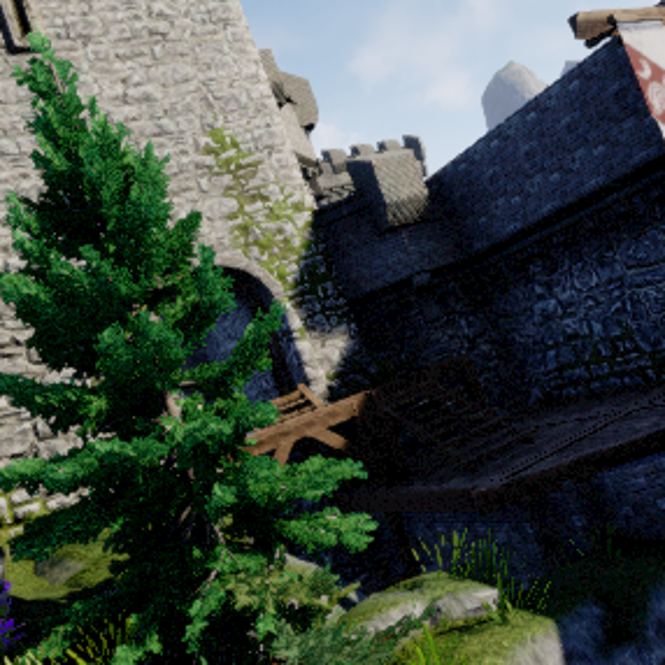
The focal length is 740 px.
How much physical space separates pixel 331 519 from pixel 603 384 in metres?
10.1

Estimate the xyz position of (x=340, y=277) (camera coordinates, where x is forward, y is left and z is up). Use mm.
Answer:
(20006, -362, 1492)

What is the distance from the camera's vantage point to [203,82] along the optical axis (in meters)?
19.5

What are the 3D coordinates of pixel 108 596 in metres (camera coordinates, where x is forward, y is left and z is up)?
(9.03, 2.40, -2.92)

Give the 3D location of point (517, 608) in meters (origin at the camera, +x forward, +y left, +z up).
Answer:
(7.94, -2.04, -2.96)

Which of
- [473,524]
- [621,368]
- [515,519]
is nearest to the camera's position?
[515,519]

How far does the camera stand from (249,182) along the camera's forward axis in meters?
19.5

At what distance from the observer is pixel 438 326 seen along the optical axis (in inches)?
780

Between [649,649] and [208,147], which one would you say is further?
[208,147]

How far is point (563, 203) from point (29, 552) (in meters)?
12.4

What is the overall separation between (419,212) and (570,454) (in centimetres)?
913

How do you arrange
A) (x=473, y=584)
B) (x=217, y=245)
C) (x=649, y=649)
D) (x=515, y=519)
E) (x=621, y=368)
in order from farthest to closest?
(x=217, y=245)
(x=621, y=368)
(x=515, y=519)
(x=473, y=584)
(x=649, y=649)

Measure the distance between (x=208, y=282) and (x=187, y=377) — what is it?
1.42m

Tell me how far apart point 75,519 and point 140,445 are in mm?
972

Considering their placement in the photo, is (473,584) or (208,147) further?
(208,147)

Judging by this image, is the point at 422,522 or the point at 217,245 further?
the point at 217,245

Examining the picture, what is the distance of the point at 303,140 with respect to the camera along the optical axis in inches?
1068

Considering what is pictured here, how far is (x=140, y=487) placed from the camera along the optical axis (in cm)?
889

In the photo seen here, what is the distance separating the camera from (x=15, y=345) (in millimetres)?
16591

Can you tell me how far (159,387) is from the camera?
354 inches

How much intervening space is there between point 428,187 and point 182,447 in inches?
543

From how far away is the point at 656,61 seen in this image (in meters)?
10.5

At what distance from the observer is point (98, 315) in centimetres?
905
